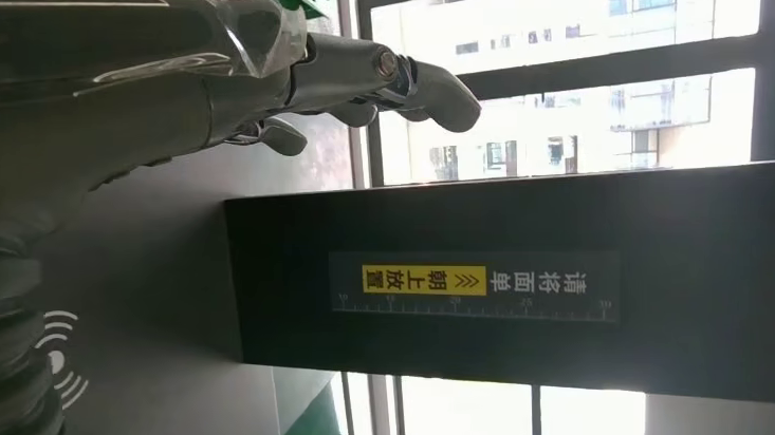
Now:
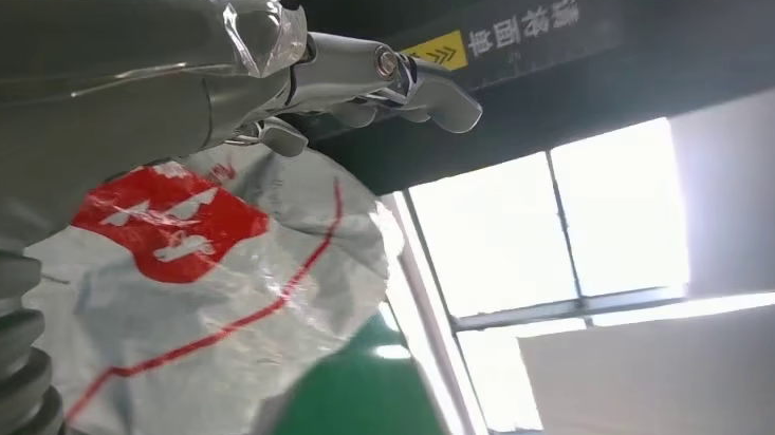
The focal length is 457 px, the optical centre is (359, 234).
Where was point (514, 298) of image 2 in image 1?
out of view
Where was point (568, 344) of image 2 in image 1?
out of view
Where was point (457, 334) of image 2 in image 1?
out of view
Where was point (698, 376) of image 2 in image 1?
out of view
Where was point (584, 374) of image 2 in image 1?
out of view
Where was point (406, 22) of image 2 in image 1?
[443, 245]
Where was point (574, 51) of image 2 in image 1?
[577, 314]
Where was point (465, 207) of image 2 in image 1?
hidden
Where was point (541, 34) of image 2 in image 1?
[552, 293]
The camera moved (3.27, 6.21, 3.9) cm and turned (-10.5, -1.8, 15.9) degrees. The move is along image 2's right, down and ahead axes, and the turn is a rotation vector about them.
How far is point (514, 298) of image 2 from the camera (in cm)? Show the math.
In image 1: out of view, so can't triangulate
Estimated depth: about 240.4 cm
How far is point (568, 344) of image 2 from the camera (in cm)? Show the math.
In image 1: out of view, so can't triangulate
Estimated depth: about 212.0 cm
